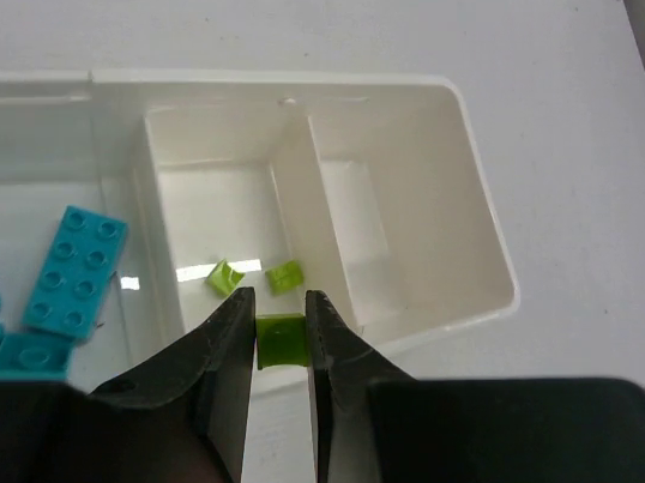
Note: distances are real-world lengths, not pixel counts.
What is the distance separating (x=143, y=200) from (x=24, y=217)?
63mm

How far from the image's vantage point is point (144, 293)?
10.30 inches

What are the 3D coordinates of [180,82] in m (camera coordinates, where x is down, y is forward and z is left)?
(-0.070, 0.204, 0.062)

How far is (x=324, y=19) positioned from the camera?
0.369m

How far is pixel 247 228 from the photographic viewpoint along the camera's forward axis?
0.297 m

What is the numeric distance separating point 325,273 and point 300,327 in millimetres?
127

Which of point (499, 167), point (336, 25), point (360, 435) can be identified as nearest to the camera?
point (360, 435)

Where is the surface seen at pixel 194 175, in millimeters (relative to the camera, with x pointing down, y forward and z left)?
(-41, 290, 80)

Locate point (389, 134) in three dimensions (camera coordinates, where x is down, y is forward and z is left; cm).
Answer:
(-7.0, 31.2, -4.4)

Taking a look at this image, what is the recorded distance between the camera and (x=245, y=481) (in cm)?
26.4

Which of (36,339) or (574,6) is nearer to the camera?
(36,339)

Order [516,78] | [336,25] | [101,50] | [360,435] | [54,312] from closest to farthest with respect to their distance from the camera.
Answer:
[360,435], [54,312], [101,50], [336,25], [516,78]

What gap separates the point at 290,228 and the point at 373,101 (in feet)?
0.302

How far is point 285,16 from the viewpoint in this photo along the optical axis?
355 mm

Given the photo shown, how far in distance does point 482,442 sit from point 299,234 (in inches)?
10.25

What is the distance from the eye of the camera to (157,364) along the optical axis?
0.084 meters

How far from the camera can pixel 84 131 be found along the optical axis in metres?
0.222

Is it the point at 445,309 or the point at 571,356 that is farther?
the point at 571,356

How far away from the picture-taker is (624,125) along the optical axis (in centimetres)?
50.8

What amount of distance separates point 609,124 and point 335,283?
1.333 ft

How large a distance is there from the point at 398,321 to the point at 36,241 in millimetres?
222

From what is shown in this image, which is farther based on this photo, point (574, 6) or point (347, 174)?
point (574, 6)

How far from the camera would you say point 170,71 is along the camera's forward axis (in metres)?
0.204
